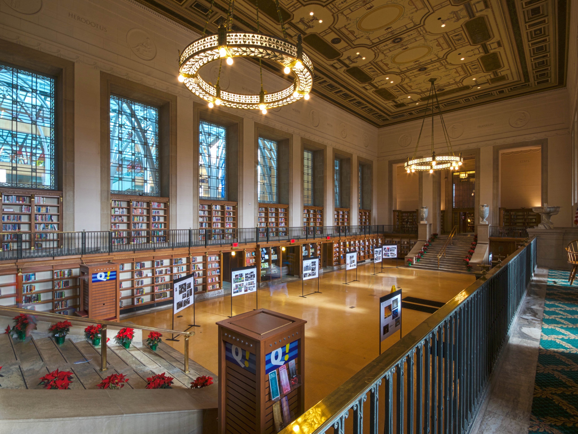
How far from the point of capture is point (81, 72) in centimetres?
928

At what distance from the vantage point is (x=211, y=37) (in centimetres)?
540

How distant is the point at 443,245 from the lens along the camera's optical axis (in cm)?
1925

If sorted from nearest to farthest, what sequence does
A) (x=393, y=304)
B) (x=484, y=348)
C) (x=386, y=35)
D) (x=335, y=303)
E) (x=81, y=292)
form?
(x=484, y=348) < (x=393, y=304) < (x=81, y=292) < (x=335, y=303) < (x=386, y=35)

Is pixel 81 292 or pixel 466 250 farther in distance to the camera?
pixel 466 250

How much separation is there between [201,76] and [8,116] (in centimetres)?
651

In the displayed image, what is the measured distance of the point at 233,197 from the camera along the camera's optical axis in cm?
1420

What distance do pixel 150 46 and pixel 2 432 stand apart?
11.9 m

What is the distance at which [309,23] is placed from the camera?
39.8 ft

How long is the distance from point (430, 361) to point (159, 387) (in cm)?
443

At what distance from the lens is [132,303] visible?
969 centimetres

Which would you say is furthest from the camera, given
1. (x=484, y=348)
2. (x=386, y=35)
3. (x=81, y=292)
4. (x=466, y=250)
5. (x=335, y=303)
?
(x=466, y=250)

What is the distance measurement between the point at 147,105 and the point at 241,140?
4265 millimetres

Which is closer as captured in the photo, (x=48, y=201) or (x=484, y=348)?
(x=484, y=348)

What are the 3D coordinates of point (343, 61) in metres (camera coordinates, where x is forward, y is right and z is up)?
(15.02, 2.70, 7.78)

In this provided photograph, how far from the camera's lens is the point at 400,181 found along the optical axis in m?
26.4

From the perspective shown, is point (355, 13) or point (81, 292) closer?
point (81, 292)

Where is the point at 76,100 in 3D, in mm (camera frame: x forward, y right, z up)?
(9158, -6584, 3608)

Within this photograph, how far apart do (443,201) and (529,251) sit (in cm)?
2029

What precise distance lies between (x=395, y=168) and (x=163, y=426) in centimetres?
2346

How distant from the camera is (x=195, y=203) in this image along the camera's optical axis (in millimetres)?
12186

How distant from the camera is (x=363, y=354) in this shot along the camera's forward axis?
20.9ft

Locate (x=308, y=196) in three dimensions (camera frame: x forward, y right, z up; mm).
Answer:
(19786, 1248, 1368)
